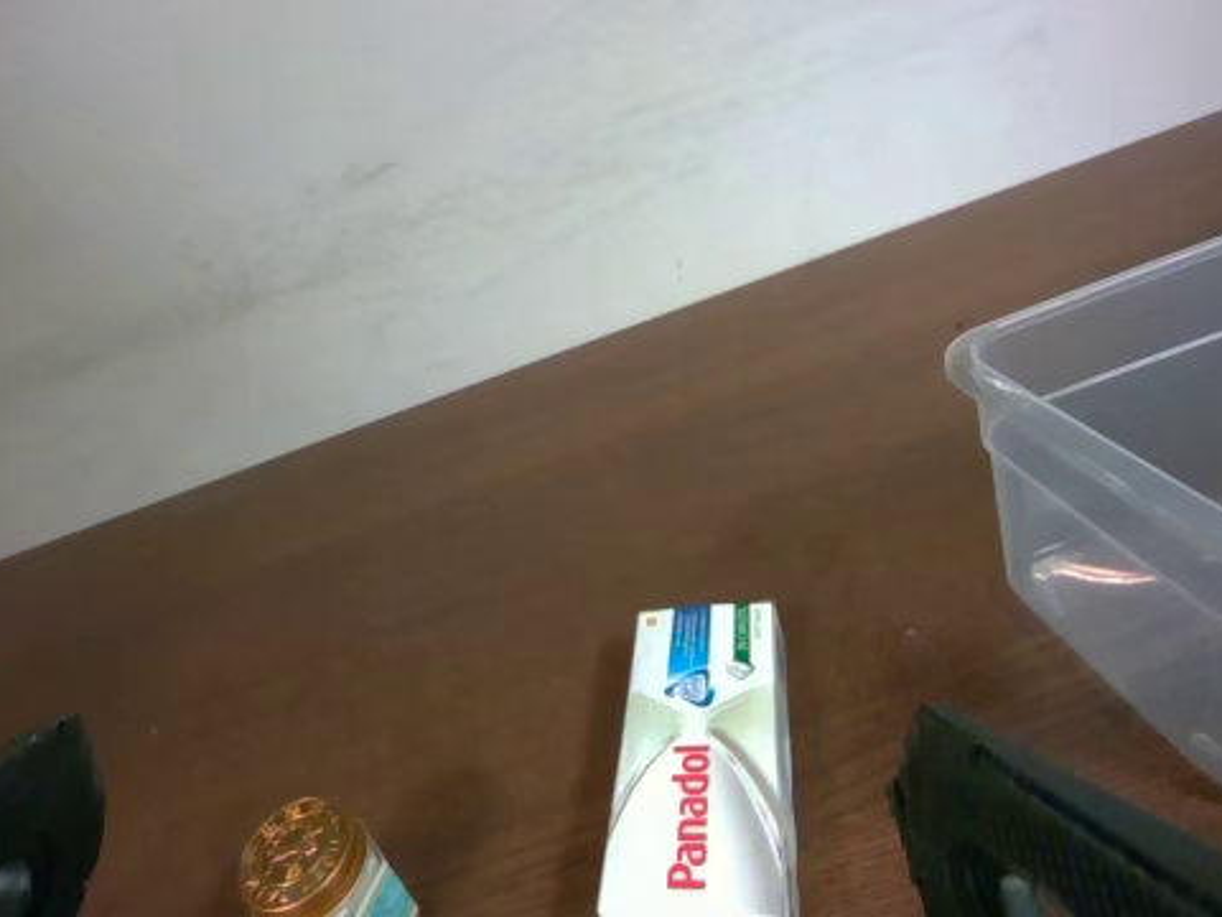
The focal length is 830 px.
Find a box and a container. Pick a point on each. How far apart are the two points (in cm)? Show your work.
Box: at (698, 839), depth ≈ 23.3 cm
Container: at (314, 869), depth ≈ 22.9 cm
Gap in the image plane ≈ 10.8 cm
Depth gap = 23.3 − 22.9 = 0.4 cm
Distance = √(gap in the image plane² + depth gap²) = √(10.8² + 0.4²) = 10.8 cm
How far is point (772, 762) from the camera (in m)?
0.249
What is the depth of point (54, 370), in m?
0.601
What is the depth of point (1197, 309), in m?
0.271
